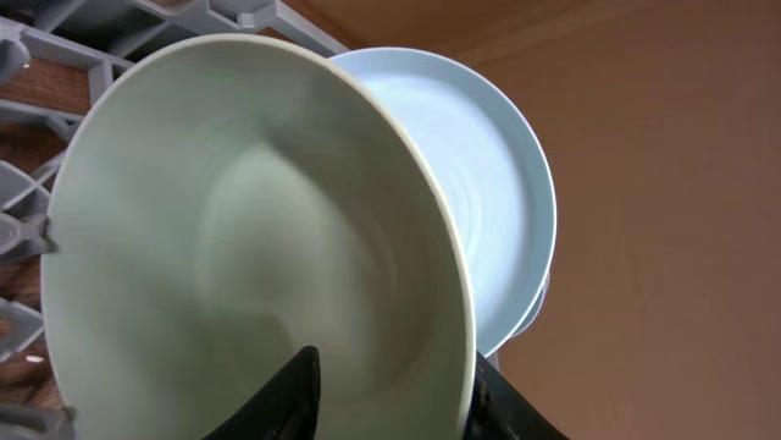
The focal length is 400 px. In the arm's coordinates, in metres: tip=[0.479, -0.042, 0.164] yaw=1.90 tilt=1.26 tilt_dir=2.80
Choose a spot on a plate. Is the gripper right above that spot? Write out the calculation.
Plate: pixel (467, 127)
Spot straight below the gripper: (176, 368)
Offset right in the picture ≈ 0.092 m
Offset up in the picture ≈ 0.129 m
Picture right, in the arm's axes = (cos(yaw), sin(yaw)) = (cos(1.90), sin(1.90)) = (-0.323, 0.946)
Picture up, in the arm's axes = (-sin(yaw), cos(yaw)) = (-0.946, -0.323)
Move = offset right · picture right + offset up · picture up = 0.092 · (-0.323, 0.946) + 0.129 · (-0.946, -0.323) = (-0.152, 0.045) m
Target = tip + move = (0.479, -0.042) + (-0.152, 0.045) = (0.327, 0.003) m
Length of the move = √((-0.152)² + 0.045²) = 0.159 m
Lined up (within 0.02 m)? 0.159 ≥ 0.02, so no
